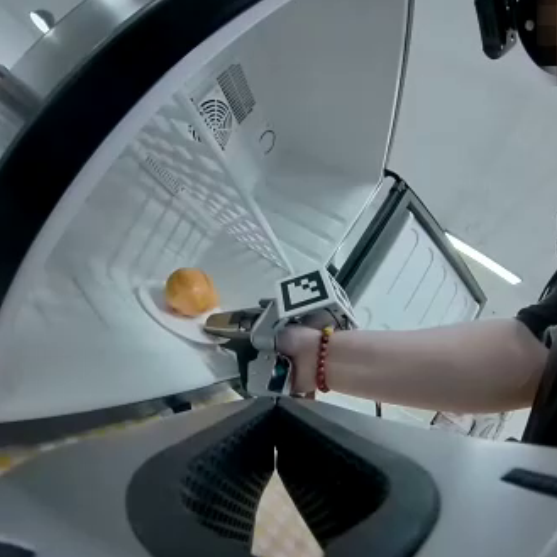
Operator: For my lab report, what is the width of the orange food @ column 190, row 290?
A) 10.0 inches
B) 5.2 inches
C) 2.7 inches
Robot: C
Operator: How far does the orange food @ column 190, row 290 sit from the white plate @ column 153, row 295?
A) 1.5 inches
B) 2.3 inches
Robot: B
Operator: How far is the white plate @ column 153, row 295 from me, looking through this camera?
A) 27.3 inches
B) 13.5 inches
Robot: B
